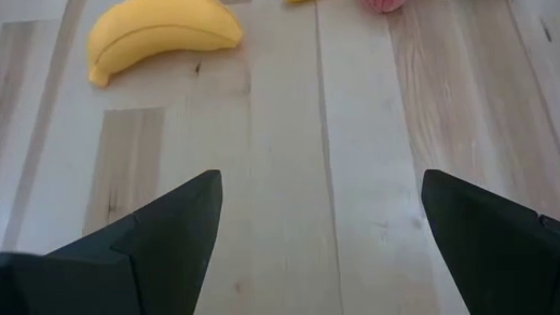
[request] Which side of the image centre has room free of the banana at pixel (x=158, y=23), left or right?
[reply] right
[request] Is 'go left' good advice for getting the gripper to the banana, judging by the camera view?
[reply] yes
